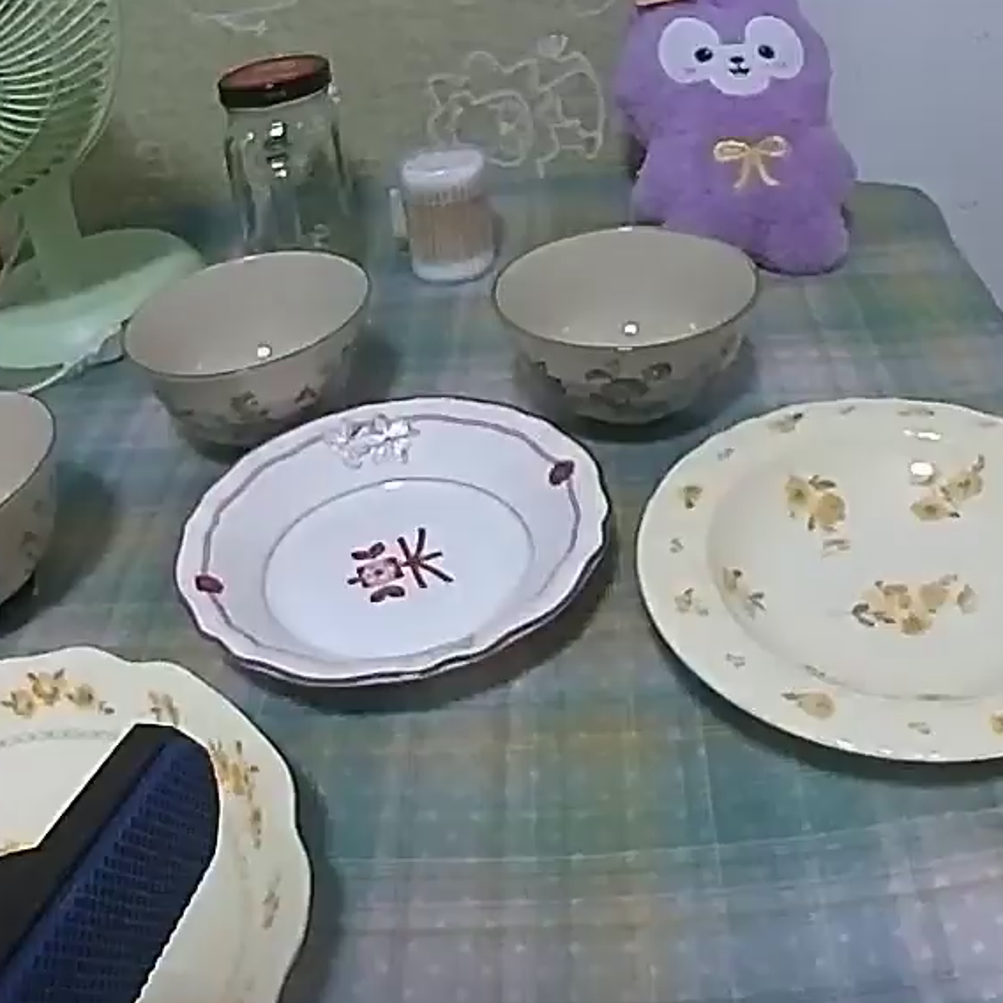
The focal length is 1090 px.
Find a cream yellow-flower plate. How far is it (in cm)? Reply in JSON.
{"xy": [927, 585], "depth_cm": 42.3}
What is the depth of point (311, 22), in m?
0.70
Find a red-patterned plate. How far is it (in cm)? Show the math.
Position in the image: (387, 544)
Edges: (183, 599), (600, 483)
Apparent size = √((600 − 183)² + (599 − 483)²) = 433 px
Actual size ≈ 17.3 cm
Distance = focal length × actual size ÷ apparent size = 1090 × 17.3 ÷ 433 = 43.5 cm
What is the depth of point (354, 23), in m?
0.70
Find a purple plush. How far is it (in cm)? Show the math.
Position in the image: (721, 75)
Edges: (630, 134), (827, 104)
Apparent size = √((827 − 630)² + (134 − 104)²) = 199 px
Actual size ≈ 12.5 cm
Distance = focal length × actual size ÷ apparent size = 1090 × 12.5 ÷ 199 = 68.5 cm
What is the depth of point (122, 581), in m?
0.44
